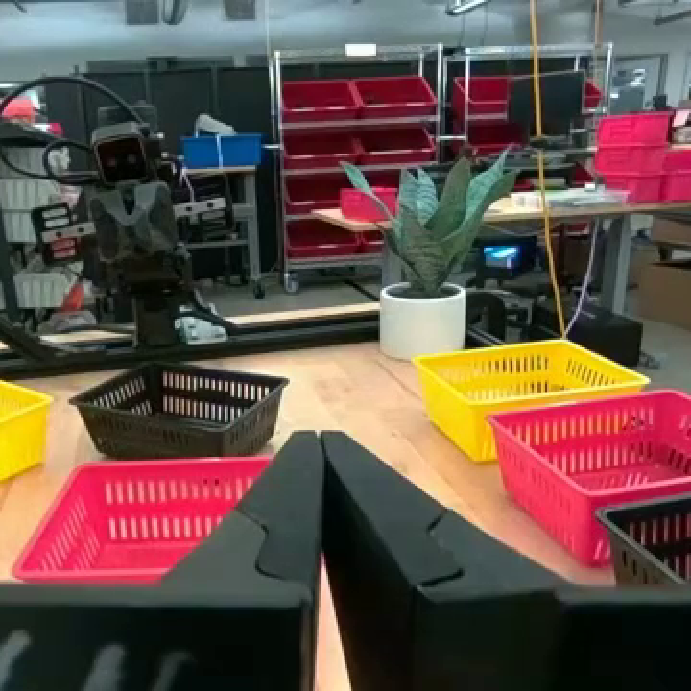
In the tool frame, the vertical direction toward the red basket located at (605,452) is down.
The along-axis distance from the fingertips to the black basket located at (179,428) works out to 32 cm.
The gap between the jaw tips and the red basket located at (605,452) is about 42 cm.
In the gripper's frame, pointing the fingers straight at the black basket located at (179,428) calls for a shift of 7 cm left and 16 cm down.
